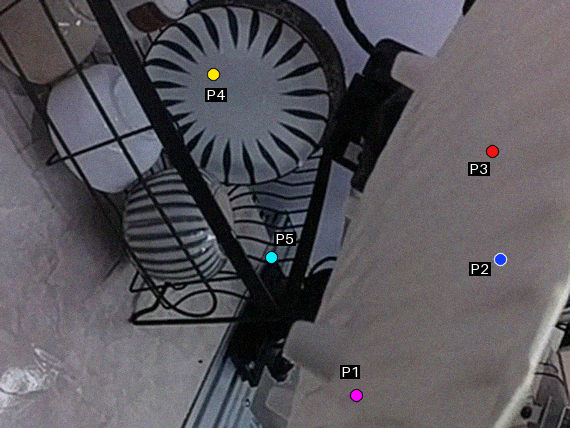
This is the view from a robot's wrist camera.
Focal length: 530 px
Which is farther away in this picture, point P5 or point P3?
Point P5
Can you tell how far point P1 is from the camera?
0.087 m
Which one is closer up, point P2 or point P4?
Point P2
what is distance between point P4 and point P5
0.313 m
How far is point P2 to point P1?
0.035 m
